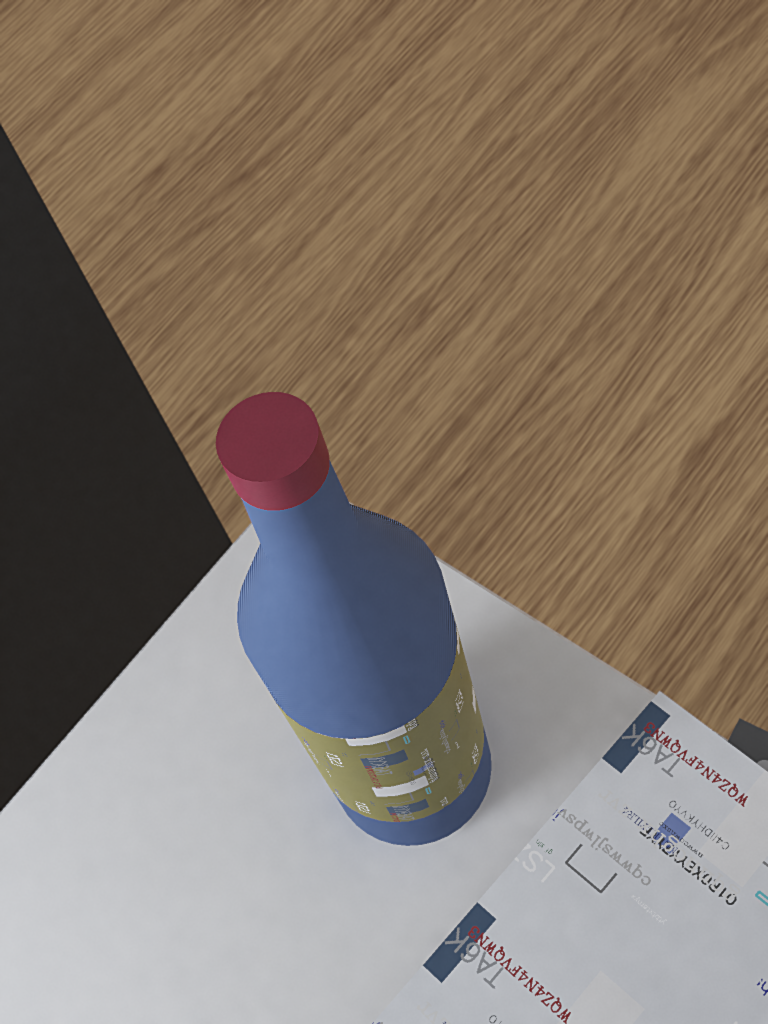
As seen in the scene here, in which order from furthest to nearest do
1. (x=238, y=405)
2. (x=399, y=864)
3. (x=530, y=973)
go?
1. (x=399, y=864)
2. (x=530, y=973)
3. (x=238, y=405)

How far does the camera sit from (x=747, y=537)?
62.95 inches

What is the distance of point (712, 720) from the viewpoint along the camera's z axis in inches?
59.13

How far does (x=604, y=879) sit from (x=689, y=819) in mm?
46

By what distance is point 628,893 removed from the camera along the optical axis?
59.4 centimetres

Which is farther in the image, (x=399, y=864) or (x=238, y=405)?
(x=399, y=864)

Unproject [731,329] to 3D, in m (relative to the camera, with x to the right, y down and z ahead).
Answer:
(0.441, -0.231, 1.738)

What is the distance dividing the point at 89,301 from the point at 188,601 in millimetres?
185

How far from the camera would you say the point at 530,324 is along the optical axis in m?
1.790

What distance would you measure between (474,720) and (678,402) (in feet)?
3.913

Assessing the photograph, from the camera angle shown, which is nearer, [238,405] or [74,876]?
[238,405]

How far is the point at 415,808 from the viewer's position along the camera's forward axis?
1.916ft

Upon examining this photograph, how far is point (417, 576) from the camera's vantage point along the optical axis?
18.51 inches

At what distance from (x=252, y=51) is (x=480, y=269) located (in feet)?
1.886

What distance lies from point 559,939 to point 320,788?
13.4 centimetres

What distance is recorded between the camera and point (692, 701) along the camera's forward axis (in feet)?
4.972

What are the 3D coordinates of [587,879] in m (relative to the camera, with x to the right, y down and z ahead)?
(0.089, 0.161, 0.599)

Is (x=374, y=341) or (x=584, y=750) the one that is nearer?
(x=584, y=750)

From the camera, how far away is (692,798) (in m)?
0.609

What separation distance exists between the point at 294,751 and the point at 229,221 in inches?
55.44

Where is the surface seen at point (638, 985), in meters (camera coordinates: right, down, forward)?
(0.107, 0.199, 0.575)

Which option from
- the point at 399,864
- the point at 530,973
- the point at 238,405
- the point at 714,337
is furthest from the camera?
the point at 714,337

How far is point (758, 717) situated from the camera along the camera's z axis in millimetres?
1495
